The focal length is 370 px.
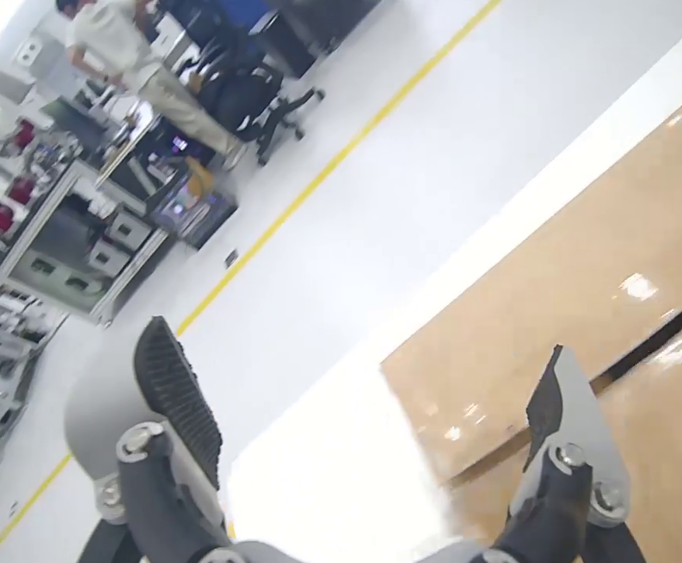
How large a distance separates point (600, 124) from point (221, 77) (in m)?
2.772

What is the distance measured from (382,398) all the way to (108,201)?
11.308 feet

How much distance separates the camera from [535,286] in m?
0.254

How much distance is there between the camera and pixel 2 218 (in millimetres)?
2888

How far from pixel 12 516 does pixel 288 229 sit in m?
2.997

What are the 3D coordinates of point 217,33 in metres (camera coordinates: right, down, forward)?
(-0.875, -1.763, 2.839)

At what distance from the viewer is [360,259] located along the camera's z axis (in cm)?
163.1

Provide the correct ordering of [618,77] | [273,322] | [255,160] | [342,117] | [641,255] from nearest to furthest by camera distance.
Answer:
[641,255] < [618,77] < [273,322] < [342,117] < [255,160]

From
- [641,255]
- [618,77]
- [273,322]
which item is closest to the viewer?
[641,255]

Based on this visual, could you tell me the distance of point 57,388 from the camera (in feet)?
10.460

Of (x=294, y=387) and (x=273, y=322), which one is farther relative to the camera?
(x=273, y=322)

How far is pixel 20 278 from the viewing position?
2.807 metres

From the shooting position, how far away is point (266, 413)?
149.6cm

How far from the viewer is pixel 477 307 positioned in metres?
0.276

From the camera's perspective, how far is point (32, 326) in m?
4.259

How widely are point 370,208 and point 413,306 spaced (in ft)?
4.275

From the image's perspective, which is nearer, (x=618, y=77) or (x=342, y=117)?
(x=618, y=77)

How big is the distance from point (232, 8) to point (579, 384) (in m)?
4.141

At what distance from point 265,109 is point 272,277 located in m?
1.401

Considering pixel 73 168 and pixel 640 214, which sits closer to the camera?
pixel 640 214

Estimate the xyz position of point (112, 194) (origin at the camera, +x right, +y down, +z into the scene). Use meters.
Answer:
(-1.611, -0.609, 2.741)

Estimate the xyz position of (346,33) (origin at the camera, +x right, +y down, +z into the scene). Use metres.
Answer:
(0.048, -1.951, 3.123)

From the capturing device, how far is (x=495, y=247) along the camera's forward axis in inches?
19.30
